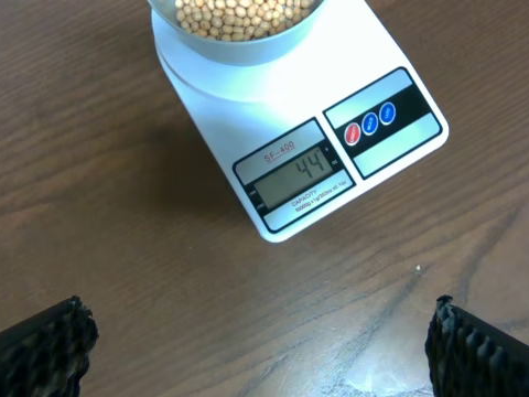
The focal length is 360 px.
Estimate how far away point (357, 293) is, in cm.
24.6
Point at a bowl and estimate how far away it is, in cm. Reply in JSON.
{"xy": [258, 51], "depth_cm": 20.5}
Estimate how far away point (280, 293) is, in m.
0.25
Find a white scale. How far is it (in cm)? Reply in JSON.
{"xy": [317, 120], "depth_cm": 24.6}
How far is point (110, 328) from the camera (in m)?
0.25
